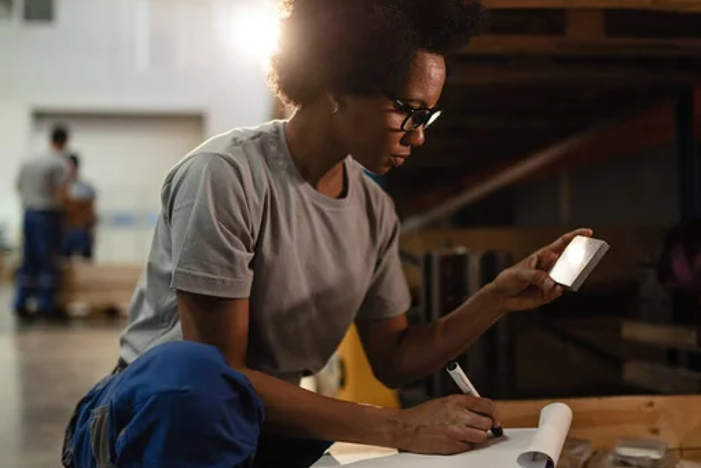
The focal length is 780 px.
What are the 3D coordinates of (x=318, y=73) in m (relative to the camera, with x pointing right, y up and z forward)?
(-0.06, 0.32, 1.55)

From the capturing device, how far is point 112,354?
5.54 metres

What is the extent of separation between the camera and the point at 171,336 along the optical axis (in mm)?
1543

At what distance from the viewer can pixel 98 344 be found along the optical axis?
6138 millimetres

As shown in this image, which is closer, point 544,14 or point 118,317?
point 544,14

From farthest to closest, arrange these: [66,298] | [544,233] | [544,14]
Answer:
[66,298], [544,233], [544,14]

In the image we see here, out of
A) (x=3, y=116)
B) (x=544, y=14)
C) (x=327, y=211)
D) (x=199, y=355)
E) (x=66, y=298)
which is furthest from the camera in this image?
(x=3, y=116)

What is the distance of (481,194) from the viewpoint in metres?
5.14

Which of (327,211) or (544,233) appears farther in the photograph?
(544,233)

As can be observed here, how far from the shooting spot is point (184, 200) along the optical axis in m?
1.49

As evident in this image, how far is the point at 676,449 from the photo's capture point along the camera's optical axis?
205 cm

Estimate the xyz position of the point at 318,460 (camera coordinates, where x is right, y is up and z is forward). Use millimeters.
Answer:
(-63, -440, 1516)

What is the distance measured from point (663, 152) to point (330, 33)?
4.63 meters

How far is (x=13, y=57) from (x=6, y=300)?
5.09 m

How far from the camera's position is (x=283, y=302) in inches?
63.9

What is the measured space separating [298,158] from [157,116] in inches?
499

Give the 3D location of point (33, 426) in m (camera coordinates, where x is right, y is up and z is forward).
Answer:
(-1.36, -0.82, 3.35)

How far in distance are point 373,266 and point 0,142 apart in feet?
43.6

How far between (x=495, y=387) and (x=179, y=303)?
182 centimetres

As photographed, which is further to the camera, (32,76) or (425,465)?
(32,76)

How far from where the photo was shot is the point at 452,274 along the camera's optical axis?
2.95 meters

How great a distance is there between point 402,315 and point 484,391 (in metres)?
1.04

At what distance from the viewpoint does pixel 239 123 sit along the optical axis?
13850 mm
